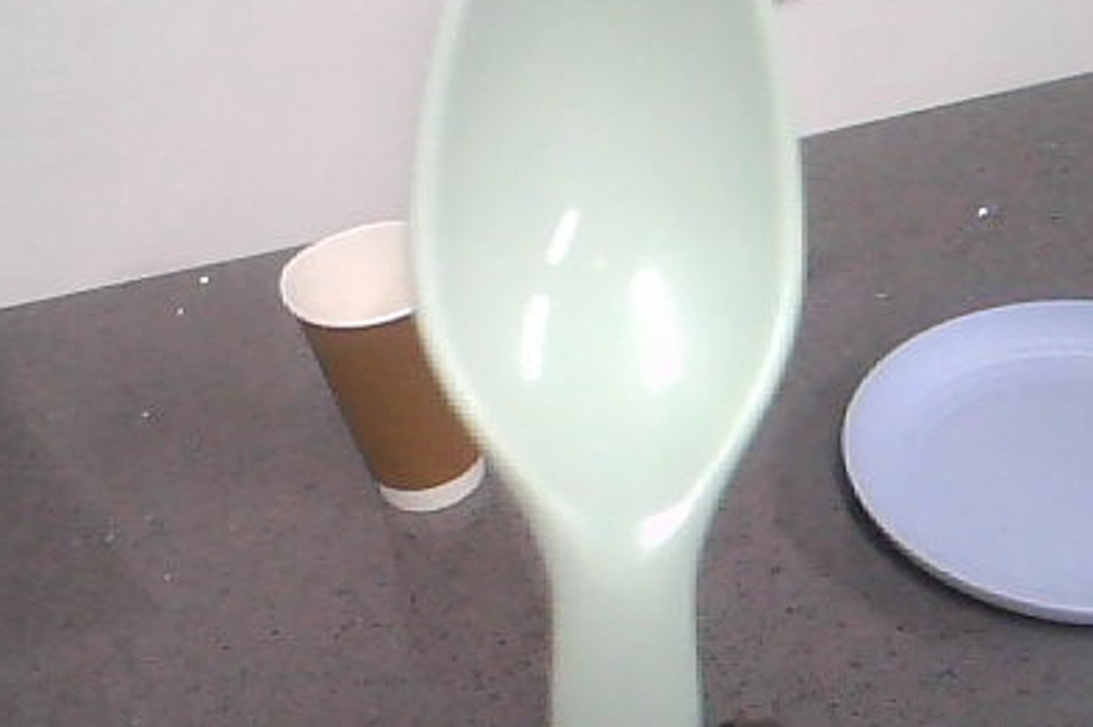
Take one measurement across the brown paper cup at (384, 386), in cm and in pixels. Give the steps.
Physical size ≈ 14.3 cm
Opposite edges: (335, 237), (425, 509)
Size in pixels = sqrt((425 - 335)^2 + (509 - 237)^2) = 287 px
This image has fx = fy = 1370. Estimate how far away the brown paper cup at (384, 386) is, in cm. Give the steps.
Depth = focal length * physical size / size in pixels = 1370 * 14.3 / 287 = 68.3 cm
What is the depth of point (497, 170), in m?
0.147
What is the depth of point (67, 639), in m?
0.673
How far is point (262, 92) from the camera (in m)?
0.864
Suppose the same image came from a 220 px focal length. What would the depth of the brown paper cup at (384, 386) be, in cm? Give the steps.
Depth = focal length * physical size / size in pixels = 220 * 14.3 / 287 = 11.0 cm
